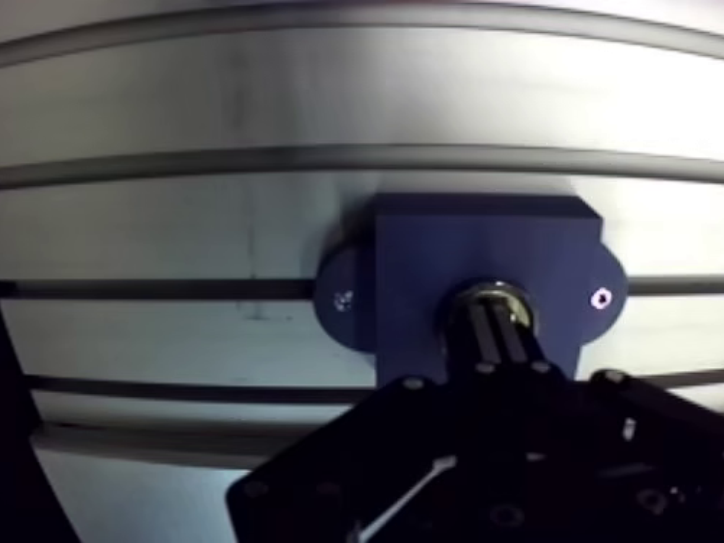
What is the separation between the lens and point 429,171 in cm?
18.8

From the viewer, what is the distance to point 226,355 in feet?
0.725

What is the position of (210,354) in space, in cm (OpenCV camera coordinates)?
(-6.3, 3.4, 22.1)

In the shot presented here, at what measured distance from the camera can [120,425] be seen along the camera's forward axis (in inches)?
9.45

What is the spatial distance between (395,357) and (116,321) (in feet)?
0.386

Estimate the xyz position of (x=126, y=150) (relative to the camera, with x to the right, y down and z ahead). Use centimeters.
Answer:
(-8.6, -4.4, 18.5)

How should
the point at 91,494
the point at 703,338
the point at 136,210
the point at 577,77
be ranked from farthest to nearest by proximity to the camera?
the point at 91,494, the point at 703,338, the point at 136,210, the point at 577,77

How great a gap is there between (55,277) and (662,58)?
0.252m

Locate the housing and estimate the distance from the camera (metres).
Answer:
(408, 267), 0.177 metres

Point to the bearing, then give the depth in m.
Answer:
[492,292], 0.175 m

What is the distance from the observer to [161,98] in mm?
178

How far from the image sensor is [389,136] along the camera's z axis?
18.3 cm

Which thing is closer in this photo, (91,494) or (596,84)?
(596,84)

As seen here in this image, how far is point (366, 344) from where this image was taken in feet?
0.669

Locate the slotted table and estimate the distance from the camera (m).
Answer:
(140,129), 0.182 m

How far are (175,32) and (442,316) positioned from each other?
135mm

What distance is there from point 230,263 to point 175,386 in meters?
0.071

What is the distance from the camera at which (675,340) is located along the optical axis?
0.216 m

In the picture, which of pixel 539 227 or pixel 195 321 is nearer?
pixel 539 227

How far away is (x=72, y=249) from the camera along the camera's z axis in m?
0.202
